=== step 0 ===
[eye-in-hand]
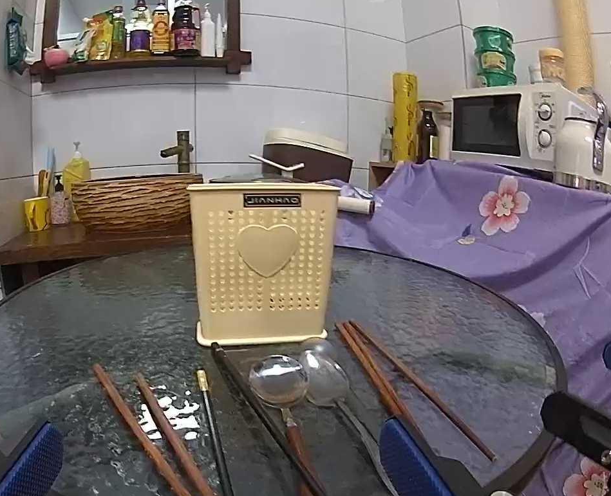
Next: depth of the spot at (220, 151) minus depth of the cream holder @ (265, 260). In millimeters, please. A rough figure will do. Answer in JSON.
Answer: {"answer_mm": 1016}
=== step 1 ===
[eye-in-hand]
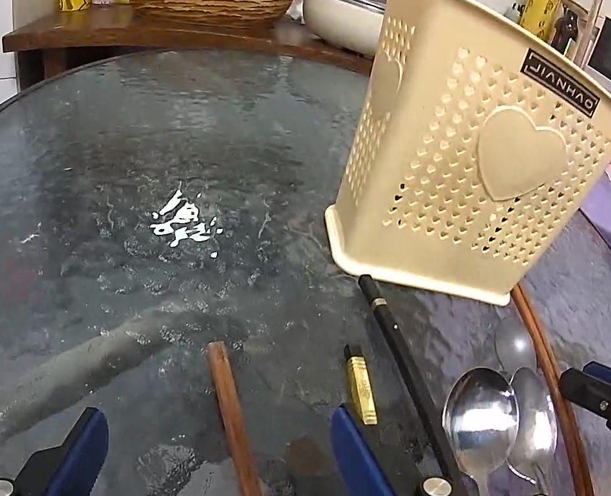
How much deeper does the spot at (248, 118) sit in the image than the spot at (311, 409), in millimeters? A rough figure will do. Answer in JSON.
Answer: {"answer_mm": 206}
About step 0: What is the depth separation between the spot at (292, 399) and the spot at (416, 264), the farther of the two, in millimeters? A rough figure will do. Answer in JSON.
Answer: {"answer_mm": 502}
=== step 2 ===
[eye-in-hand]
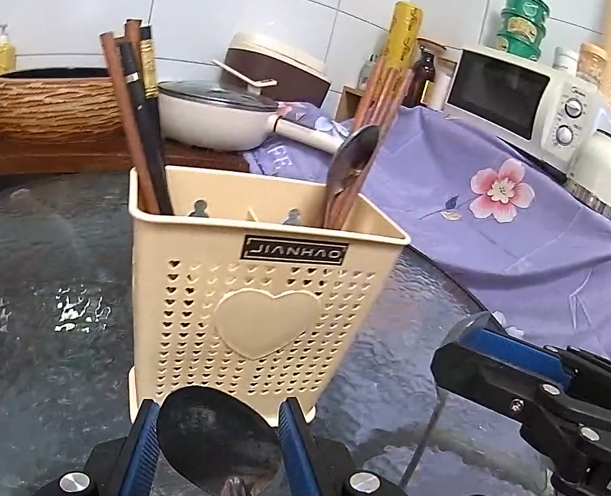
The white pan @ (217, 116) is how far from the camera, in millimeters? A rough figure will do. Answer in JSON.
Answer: {"answer_mm": 765}
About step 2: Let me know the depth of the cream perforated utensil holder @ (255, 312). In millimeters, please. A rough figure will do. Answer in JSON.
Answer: {"answer_mm": 194}
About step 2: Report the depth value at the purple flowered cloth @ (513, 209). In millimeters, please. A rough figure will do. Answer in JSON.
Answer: {"answer_mm": 788}
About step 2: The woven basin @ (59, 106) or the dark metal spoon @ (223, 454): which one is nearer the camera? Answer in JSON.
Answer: {"answer": "dark metal spoon"}
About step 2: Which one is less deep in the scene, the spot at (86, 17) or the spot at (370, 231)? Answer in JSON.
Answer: {"answer": "spot at (370, 231)"}
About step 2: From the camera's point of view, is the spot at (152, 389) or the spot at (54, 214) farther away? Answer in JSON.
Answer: {"answer": "spot at (54, 214)"}
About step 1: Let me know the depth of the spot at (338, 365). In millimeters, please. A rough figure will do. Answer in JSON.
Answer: {"answer_mm": 173}
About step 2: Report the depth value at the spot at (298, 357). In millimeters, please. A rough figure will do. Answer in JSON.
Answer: {"answer_mm": 227}
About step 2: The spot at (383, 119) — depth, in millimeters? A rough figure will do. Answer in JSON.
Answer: {"answer_mm": 256}
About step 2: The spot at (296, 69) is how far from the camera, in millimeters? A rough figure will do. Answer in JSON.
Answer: {"answer_mm": 997}
